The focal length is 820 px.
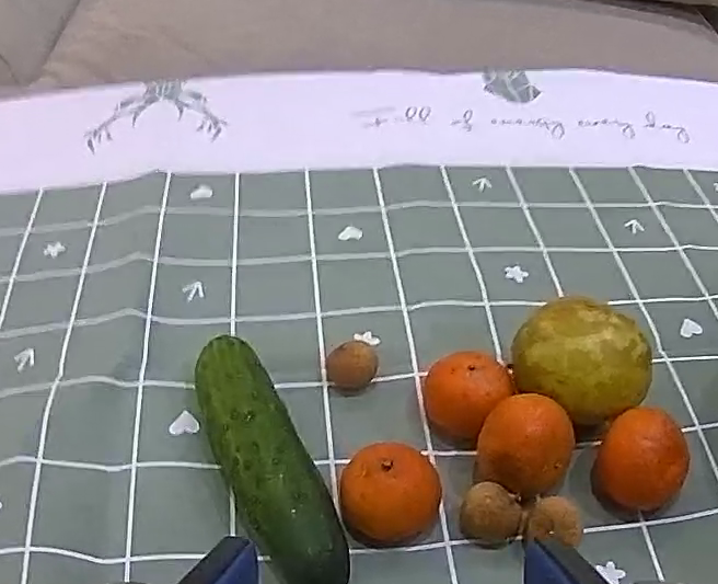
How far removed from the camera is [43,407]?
0.391 m

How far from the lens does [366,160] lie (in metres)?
0.574

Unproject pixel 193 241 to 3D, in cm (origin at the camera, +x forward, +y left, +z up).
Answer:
(50.1, 10.3, 3.2)

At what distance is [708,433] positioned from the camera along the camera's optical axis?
39.6cm

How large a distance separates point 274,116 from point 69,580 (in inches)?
15.65

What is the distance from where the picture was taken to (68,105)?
25.17 inches

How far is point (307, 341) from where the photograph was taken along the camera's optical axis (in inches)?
17.27

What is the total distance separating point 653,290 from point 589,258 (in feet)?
0.152

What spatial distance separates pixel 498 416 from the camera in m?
0.353

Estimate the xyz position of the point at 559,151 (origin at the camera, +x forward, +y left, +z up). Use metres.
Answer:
(0.594, -0.149, 0.106)

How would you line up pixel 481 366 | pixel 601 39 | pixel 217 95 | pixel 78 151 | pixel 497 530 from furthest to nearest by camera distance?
pixel 601 39 > pixel 217 95 > pixel 78 151 > pixel 481 366 > pixel 497 530

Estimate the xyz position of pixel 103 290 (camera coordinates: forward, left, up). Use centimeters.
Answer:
(46.4, 15.0, 0.2)

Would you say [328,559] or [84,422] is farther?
[84,422]

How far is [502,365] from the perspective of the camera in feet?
1.278

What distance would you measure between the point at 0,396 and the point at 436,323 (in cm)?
24.1

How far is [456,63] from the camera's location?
702 millimetres

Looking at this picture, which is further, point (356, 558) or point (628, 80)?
point (628, 80)

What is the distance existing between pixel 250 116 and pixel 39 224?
0.616ft

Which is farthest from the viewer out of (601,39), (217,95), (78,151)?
(601,39)

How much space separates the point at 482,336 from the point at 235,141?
0.837 ft

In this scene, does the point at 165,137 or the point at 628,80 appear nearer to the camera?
the point at 165,137

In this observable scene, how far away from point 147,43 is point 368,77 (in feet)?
0.729

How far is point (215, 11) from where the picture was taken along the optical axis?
77.4 cm
